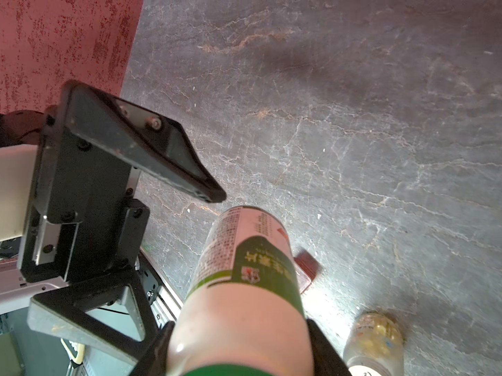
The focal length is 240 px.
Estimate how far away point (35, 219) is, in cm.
14.1
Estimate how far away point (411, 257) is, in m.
0.254
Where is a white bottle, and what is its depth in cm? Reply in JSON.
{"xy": [239, 358], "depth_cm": 6.3}
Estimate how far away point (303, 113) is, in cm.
31.6
